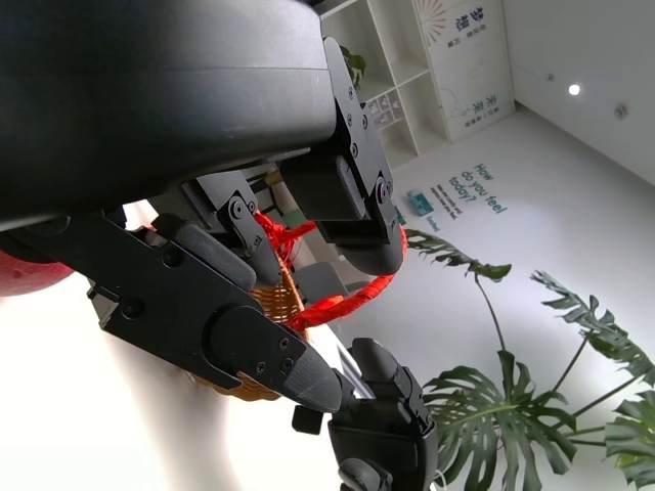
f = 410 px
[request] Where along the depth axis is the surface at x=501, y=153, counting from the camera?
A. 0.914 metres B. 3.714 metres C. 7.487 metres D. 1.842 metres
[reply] B
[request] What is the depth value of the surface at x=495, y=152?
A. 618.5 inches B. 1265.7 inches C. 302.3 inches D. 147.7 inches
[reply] D
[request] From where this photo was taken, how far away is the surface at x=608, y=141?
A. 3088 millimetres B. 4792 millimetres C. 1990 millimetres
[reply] A
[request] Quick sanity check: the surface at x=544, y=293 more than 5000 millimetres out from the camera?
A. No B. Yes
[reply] A
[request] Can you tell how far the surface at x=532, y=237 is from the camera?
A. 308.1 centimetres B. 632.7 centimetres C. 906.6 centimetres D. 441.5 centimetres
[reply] A
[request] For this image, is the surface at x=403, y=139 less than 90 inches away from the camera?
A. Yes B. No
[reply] B
